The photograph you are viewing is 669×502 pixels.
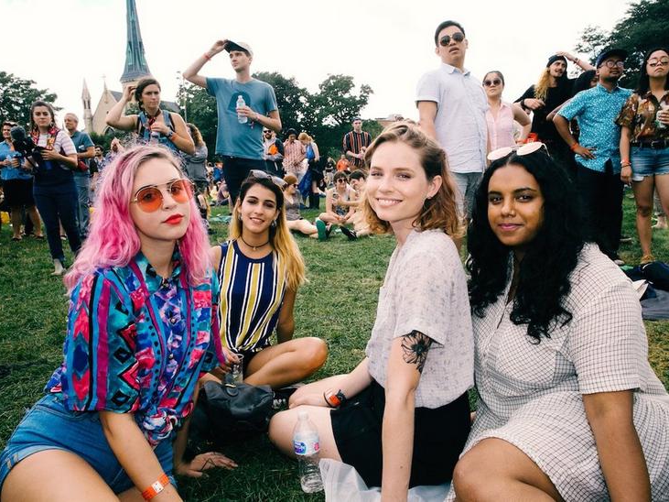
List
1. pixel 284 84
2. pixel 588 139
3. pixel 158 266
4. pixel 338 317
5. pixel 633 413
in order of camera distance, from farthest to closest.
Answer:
pixel 284 84 → pixel 588 139 → pixel 338 317 → pixel 158 266 → pixel 633 413

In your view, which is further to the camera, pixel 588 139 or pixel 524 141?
pixel 524 141

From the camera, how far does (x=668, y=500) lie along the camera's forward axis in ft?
5.42

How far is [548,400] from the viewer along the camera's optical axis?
5.59ft

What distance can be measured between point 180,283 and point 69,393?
57 cm

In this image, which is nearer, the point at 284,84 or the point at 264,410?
the point at 264,410

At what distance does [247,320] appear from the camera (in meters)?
3.08

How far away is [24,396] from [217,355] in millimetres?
1898

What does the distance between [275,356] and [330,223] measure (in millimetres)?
6401

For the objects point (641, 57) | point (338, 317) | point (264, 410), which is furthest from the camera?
point (641, 57)

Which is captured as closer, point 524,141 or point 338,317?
point 338,317

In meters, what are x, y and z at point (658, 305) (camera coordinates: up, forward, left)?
(-0.48, 4.11, -2.86)

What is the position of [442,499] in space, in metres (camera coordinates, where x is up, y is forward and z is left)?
(-1.08, 2.04, -0.47)

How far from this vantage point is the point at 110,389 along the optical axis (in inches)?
66.7

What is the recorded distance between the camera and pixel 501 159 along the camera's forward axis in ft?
6.34

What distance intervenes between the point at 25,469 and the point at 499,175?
204 cm

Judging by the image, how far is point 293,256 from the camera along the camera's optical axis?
3.25 meters

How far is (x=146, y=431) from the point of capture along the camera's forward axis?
6.13ft

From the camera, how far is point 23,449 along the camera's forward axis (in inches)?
66.8

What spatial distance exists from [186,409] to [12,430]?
1.51 metres

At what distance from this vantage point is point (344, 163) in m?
16.9

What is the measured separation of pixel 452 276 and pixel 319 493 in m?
1.21

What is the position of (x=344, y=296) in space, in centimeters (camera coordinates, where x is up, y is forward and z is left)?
(-50, 523, -11)
